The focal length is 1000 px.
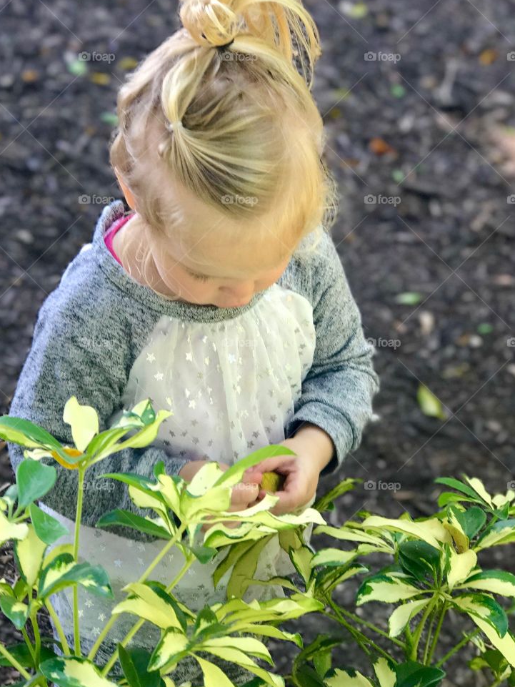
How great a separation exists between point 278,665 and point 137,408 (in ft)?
4.16

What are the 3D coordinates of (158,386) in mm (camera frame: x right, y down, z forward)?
(-155, 67, 1556)

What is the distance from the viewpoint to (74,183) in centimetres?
337

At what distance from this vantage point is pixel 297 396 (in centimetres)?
174

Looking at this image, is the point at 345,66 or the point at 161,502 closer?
the point at 161,502

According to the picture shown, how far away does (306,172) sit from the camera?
4.52ft

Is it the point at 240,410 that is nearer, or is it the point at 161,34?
the point at 240,410

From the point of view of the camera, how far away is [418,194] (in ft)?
11.8

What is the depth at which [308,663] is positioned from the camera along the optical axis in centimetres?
230

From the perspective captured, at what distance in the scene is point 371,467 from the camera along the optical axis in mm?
2808

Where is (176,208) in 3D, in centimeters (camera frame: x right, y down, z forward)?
(-11, -18, 134)

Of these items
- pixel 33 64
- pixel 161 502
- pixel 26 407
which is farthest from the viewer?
pixel 33 64

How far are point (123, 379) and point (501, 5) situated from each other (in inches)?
136

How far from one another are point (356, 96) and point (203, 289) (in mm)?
2653

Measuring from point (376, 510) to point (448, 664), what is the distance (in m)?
0.45

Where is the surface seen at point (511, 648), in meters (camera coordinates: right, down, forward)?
(0.30, 0.36, 1.22)

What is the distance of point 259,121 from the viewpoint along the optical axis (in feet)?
4.32

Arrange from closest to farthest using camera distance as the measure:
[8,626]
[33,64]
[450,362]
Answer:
[8,626] < [450,362] < [33,64]

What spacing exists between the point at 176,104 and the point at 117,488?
1.99 feet

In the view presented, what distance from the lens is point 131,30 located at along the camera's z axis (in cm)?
395

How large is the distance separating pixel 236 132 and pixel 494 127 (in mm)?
2736

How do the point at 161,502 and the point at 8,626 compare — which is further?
the point at 8,626

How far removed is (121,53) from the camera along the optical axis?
3856 mm
